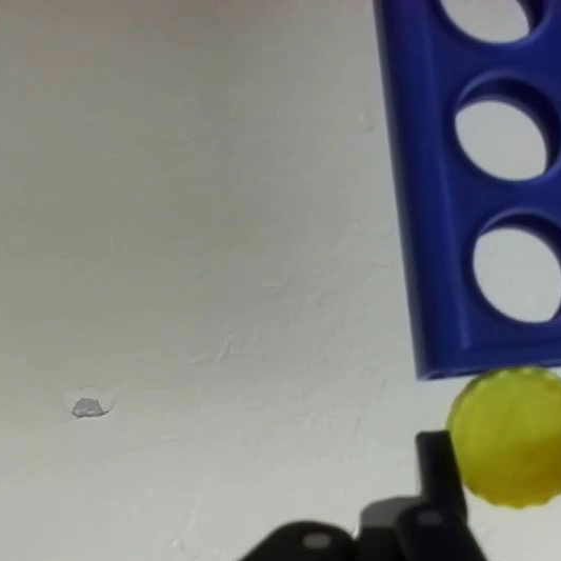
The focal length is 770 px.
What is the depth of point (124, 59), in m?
0.362
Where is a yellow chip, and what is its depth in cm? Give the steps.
Pixel: (518, 424)
Opposite edges: (502, 369), (541, 504)
Span in pixels = √((541 - 502)² + (504 - 369)²) = 141 px
Actual span ≈ 3.0 cm
Depth = focal length × actual span / span in pixels = 770 × 3.0 / 141 = 16.4 cm
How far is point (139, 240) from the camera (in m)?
0.354
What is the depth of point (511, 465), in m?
0.165
